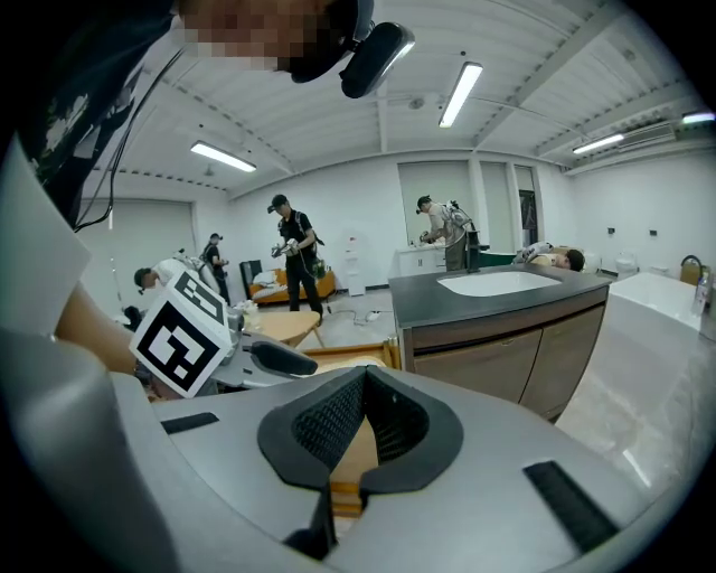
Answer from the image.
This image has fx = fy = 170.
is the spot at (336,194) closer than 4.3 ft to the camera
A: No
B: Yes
A
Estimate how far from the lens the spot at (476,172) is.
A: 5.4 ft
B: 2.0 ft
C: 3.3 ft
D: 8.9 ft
D
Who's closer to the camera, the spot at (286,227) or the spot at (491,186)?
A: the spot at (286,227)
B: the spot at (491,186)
A
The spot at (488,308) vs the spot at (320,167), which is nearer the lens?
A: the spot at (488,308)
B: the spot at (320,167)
A
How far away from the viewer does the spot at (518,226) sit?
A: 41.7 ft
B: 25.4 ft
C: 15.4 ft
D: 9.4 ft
D
